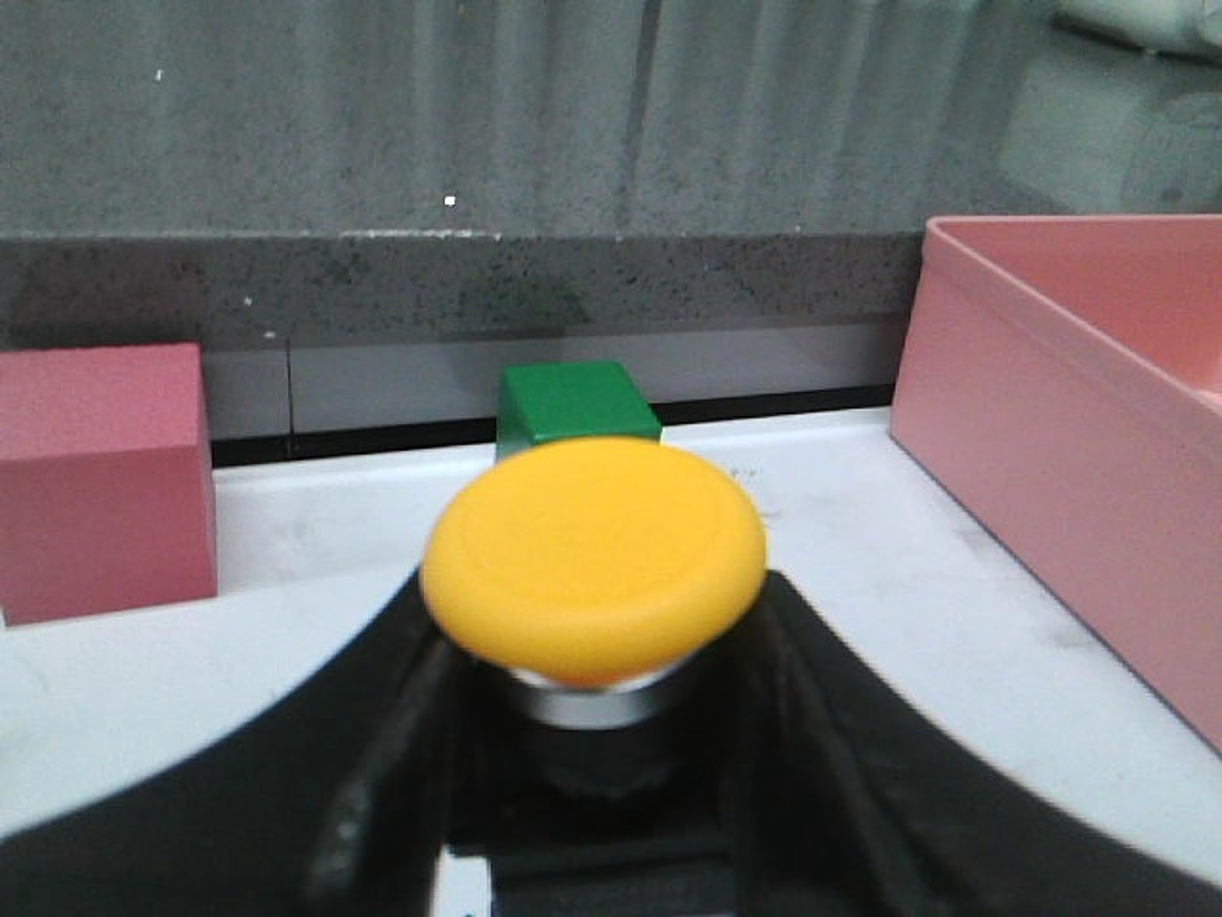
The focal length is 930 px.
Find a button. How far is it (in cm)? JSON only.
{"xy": [596, 558], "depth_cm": 10.0}
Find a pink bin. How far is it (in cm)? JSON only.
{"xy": [1058, 396], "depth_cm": 33.5}
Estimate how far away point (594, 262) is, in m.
0.360
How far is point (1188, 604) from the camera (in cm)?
29.8
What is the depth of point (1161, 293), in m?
0.462
